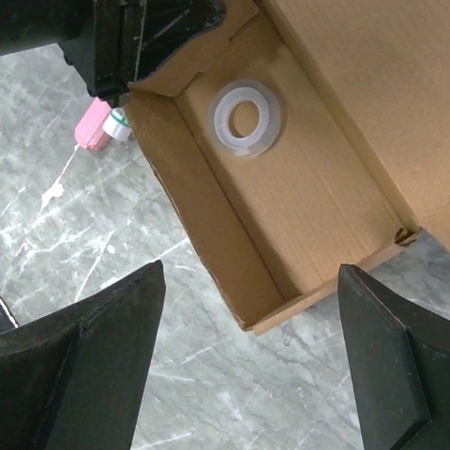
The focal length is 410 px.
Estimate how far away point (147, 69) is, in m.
0.209
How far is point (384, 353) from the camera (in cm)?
9.2
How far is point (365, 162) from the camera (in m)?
0.226
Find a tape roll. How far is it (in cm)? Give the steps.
Pixel: (244, 91)
Opposite edges: (245, 80), (245, 157)
Span in the image = 157 - 80 = 77 px
Real span: about 5.1 cm
Depth = focal length * real span / span in the image = 410 * 5.1 / 77 = 27.2 cm
